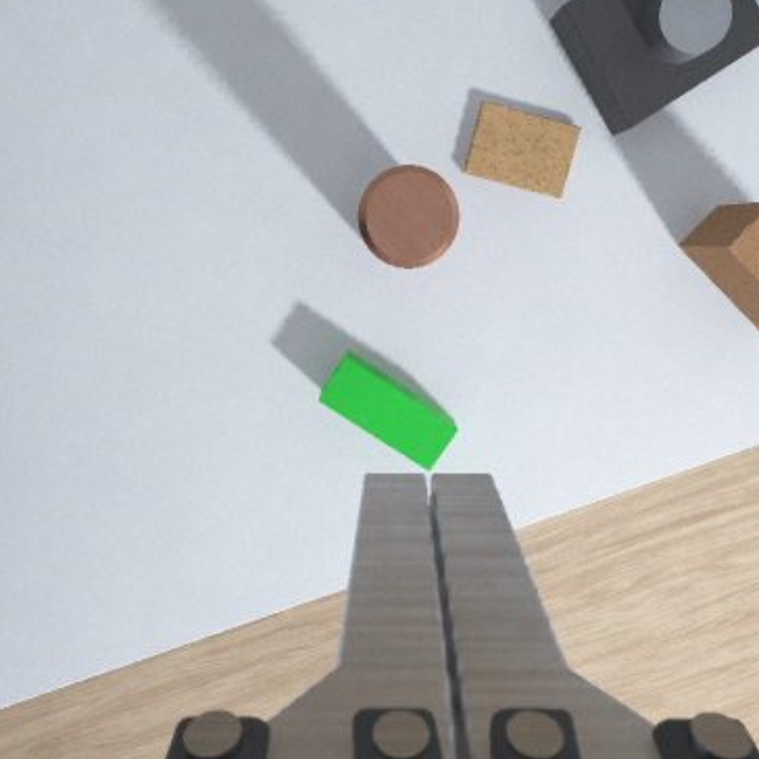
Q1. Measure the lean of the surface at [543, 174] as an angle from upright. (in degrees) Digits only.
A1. 90

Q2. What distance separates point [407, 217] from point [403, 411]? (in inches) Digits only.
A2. 6.4

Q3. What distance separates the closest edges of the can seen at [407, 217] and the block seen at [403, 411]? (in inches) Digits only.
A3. 2.8

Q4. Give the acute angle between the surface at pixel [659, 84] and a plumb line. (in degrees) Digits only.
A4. 90

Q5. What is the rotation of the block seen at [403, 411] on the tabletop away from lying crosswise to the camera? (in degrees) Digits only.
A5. 34

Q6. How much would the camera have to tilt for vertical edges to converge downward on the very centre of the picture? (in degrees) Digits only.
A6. 12

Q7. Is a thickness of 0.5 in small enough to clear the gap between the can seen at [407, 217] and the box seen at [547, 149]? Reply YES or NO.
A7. YES

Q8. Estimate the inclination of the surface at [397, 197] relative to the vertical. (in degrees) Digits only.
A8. 90

